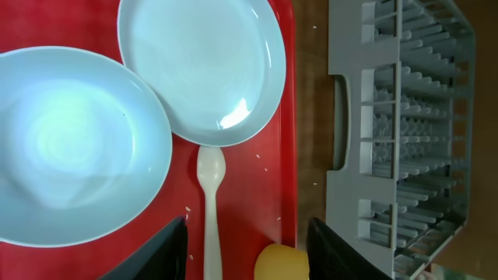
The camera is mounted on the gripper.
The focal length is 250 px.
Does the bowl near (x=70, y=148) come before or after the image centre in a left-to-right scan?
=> before
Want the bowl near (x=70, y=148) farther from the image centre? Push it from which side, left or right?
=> right
